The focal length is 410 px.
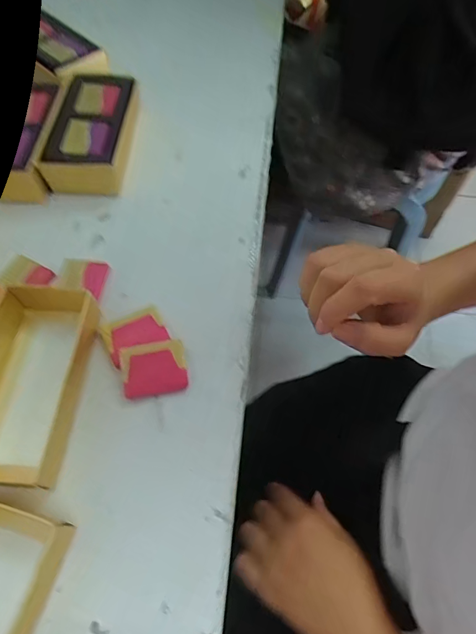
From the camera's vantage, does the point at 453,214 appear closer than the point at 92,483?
No

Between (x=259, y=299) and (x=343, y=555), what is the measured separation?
34.37 inches

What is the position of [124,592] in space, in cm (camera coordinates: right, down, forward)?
(-5.8, 14.1, 20.7)

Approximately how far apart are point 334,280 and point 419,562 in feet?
0.649

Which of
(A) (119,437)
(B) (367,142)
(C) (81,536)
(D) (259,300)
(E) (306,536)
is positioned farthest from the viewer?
(D) (259,300)

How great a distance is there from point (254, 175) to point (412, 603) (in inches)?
13.26

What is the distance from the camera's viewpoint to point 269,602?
0.933 ft

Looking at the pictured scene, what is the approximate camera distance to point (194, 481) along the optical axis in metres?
0.234

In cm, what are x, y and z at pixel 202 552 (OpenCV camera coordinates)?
(-1.9, 12.6, 21.6)

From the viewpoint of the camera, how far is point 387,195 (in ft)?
2.305

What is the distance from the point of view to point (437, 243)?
1235 millimetres

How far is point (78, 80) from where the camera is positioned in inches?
13.97

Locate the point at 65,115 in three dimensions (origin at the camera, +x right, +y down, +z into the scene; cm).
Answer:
(-14.0, -16.2, 32.7)

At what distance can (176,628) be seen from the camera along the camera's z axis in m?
0.200

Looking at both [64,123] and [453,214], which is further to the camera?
[453,214]

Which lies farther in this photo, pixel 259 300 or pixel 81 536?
pixel 259 300

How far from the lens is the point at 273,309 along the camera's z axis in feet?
3.789

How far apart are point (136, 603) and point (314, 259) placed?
20.9 centimetres

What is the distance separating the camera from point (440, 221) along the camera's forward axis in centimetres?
119.0

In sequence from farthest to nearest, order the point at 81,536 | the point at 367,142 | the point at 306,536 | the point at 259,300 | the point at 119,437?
the point at 259,300, the point at 367,142, the point at 306,536, the point at 119,437, the point at 81,536

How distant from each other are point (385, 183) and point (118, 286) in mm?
528

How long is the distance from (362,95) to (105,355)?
53.8 centimetres

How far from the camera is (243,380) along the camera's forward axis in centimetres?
26.2
